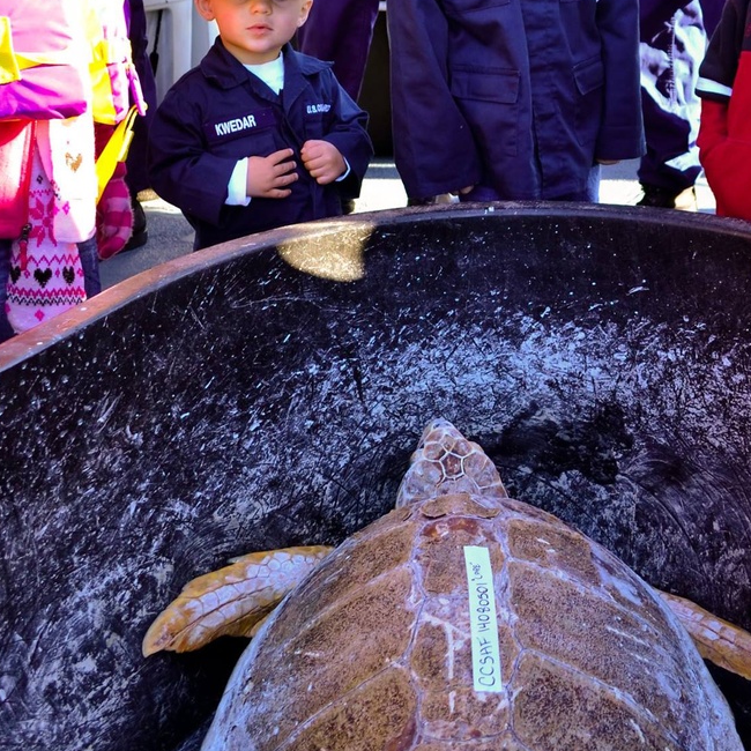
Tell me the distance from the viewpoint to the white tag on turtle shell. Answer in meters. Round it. Depth: 1.7m.
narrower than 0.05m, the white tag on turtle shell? yes
